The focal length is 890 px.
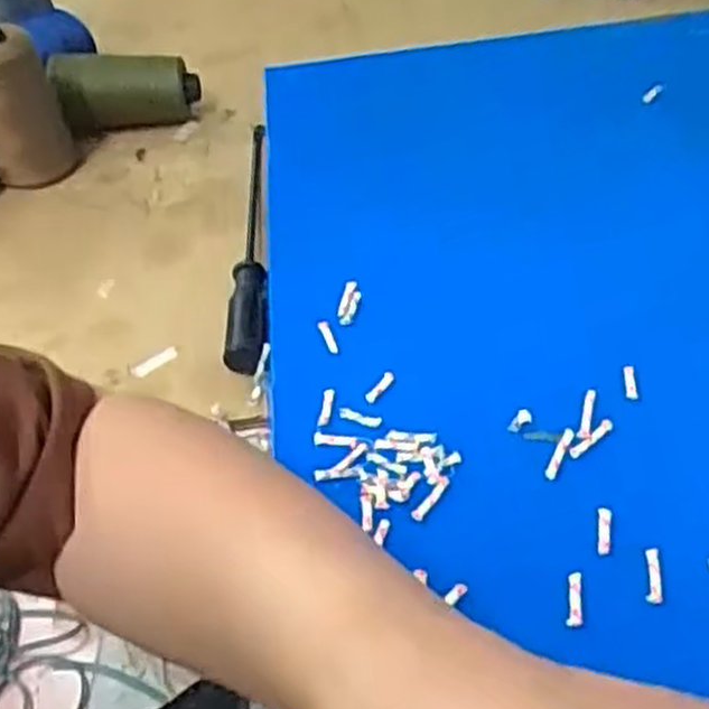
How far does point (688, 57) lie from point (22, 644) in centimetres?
113.4

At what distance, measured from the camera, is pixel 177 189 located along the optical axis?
2.304ft

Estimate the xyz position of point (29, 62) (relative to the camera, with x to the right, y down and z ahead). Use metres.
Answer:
(-0.233, -0.211, 0.661)

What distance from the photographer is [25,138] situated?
2.226 ft

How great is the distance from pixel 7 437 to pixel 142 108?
1.603 ft

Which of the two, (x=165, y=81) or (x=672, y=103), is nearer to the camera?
(x=672, y=103)

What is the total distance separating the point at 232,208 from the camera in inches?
27.31

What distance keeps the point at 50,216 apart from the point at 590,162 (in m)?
0.436

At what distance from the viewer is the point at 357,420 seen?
492 millimetres

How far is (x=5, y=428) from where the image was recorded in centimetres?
30.7

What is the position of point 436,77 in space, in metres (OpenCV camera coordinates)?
(0.070, -0.236, 0.756)

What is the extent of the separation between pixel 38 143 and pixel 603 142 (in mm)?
440

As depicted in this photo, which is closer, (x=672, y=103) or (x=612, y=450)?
(x=612, y=450)

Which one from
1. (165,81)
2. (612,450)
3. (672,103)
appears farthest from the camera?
(165,81)

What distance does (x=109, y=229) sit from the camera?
2.216 feet

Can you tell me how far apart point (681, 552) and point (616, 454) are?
2.40 inches

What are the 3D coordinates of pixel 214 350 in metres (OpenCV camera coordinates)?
(-0.089, -0.003, 0.581)

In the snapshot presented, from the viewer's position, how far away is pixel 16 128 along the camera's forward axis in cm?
67.2

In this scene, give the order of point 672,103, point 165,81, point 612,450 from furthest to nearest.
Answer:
point 165,81 → point 672,103 → point 612,450

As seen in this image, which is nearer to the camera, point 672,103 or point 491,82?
point 672,103

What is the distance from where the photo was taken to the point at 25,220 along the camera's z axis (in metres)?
0.689

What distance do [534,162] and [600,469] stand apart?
0.377 m

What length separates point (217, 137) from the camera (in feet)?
2.442
